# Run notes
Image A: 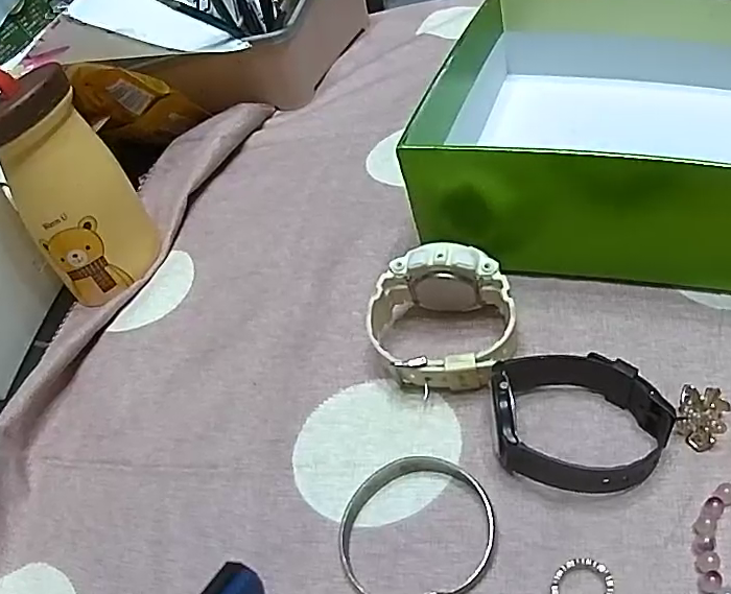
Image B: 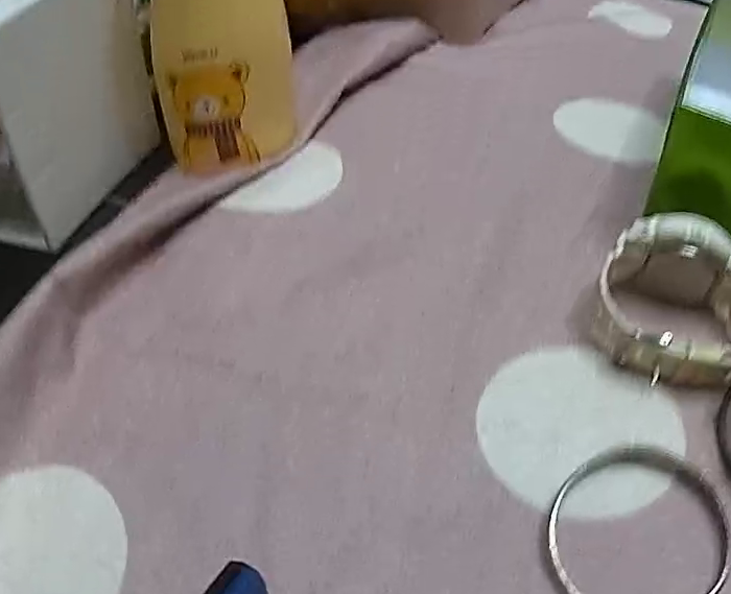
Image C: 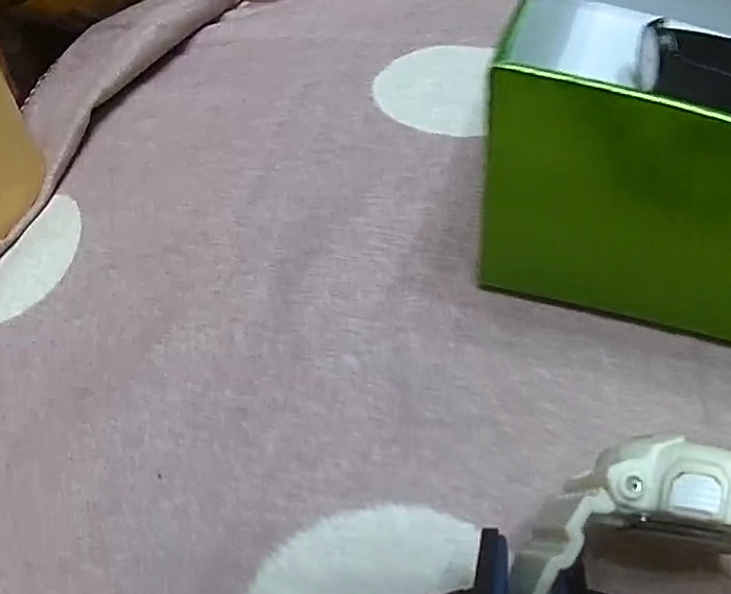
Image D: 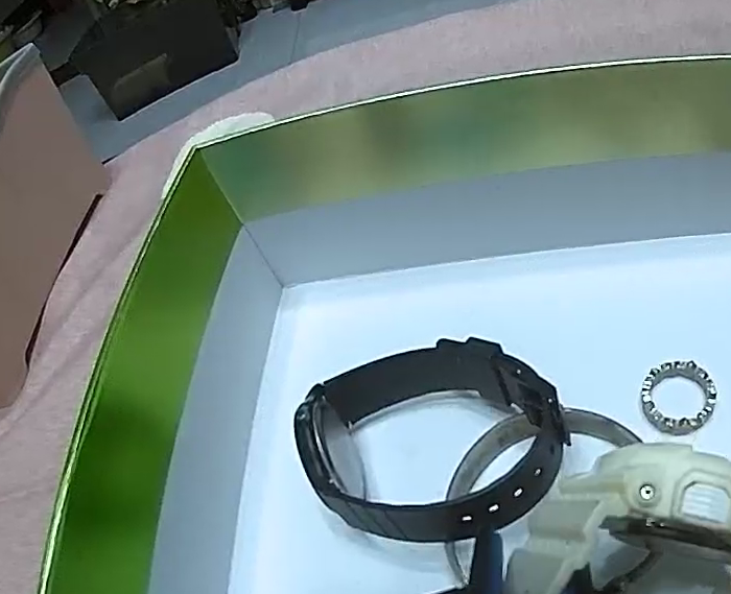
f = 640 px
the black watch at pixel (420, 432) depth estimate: 0.191 metres.
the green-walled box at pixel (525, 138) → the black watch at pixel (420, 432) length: 0.094 metres.
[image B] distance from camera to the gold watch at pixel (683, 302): 0.238 metres.
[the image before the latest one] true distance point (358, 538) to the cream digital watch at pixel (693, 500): 0.079 metres.
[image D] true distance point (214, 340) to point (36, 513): 0.121 metres.
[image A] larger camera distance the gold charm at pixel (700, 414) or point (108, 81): Point (108, 81).
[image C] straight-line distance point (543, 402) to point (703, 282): 0.053 metres.
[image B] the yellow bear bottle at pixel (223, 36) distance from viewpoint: 0.275 metres.
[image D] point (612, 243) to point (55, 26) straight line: 3.483 metres.
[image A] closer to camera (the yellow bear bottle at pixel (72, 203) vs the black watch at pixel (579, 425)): The black watch.
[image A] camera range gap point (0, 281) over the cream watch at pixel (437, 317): 0.059 metres.
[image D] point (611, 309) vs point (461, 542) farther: Point (611, 309).
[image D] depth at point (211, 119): 0.367 metres.
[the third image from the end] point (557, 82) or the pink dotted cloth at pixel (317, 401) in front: The pink dotted cloth at pixel (317, 401).
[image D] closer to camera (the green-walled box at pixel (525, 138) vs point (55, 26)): The green-walled box at pixel (525, 138).
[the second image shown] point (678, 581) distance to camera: 0.162 metres.
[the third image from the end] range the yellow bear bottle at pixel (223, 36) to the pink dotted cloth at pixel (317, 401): 0.173 metres.
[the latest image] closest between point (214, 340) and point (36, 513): Point (214, 340).
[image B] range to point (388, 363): 0.229 metres.
